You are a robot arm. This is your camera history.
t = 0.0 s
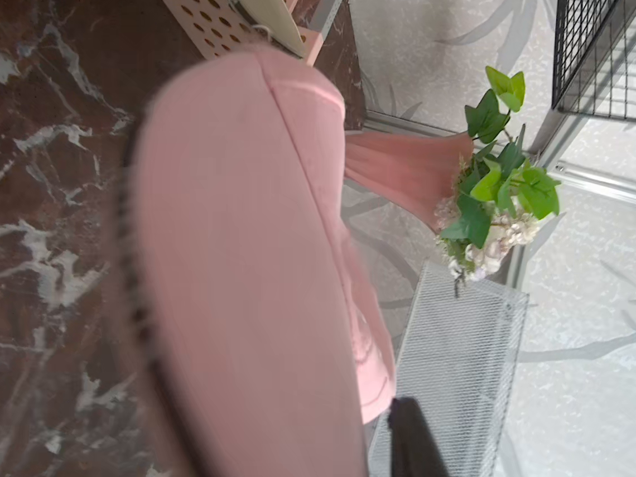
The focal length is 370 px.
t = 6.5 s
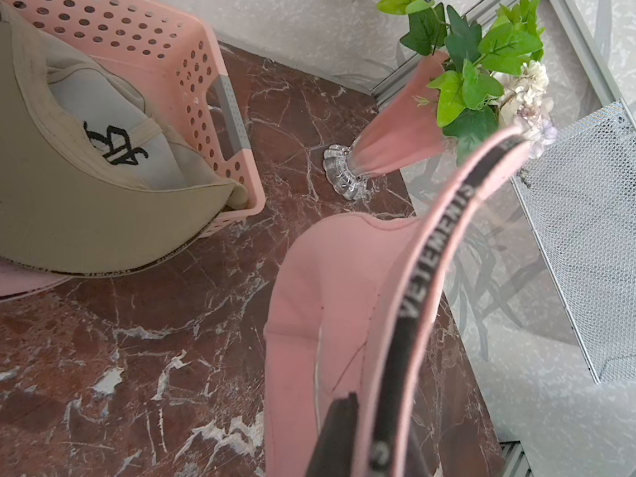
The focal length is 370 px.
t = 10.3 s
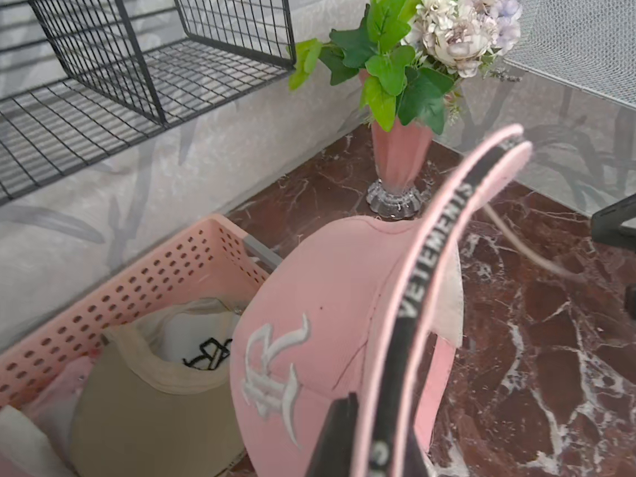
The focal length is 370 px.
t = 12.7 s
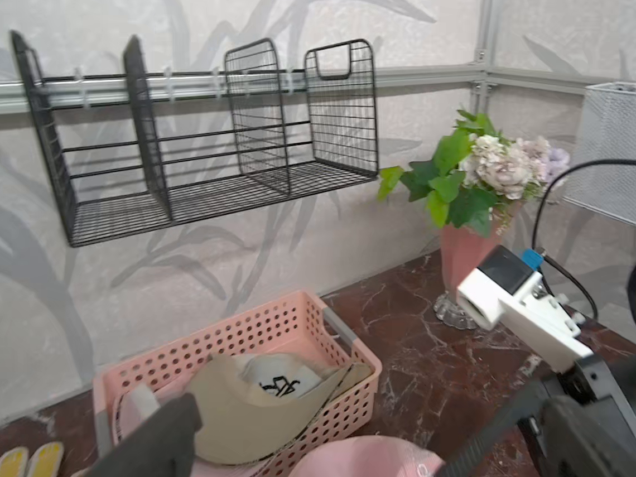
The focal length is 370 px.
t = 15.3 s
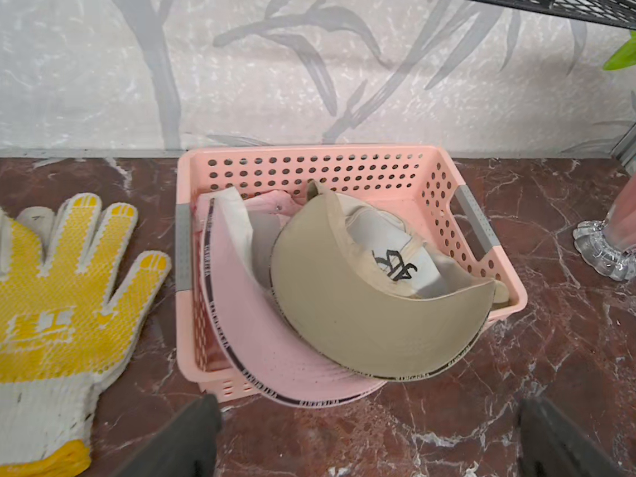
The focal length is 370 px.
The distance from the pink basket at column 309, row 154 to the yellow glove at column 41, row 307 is 26.3 centimeters.
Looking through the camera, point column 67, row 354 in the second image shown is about 31.2 centimeters away.
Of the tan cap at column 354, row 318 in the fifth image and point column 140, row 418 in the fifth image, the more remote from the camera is point column 140, row 418 in the fifth image.
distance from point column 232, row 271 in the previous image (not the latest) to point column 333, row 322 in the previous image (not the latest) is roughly 21.9 centimeters
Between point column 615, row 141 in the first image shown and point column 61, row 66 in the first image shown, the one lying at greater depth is point column 615, row 141 in the first image shown.
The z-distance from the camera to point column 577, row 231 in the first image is 70.0 centimeters.
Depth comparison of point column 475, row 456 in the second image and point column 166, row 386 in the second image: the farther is point column 475, row 456 in the second image.
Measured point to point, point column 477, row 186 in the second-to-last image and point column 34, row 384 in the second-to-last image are 67.0 centimeters apart.
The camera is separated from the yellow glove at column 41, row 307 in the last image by 34.9 centimeters.
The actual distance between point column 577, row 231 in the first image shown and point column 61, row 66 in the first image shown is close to 82.4 centimeters.
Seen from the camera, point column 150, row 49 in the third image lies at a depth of 45.1 centimeters.
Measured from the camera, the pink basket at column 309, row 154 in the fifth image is 40.6 centimeters away.
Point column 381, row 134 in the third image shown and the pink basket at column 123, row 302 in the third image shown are 36.9 centimeters apart.
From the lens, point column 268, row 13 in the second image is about 55.1 centimeters away.
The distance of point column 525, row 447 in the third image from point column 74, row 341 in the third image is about 48.6 centimeters.
